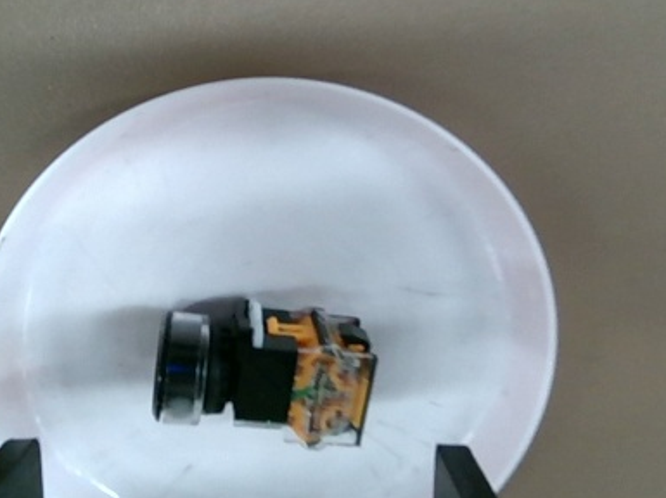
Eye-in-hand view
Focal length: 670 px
If the ratio of the length of the plate @ [286, 192] to the length of the component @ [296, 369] were reported as greater than 1, would that be an error? -> no
Which would take fewer copies to span the length of a table: the component or the plate @ [286, 192]? -> the plate
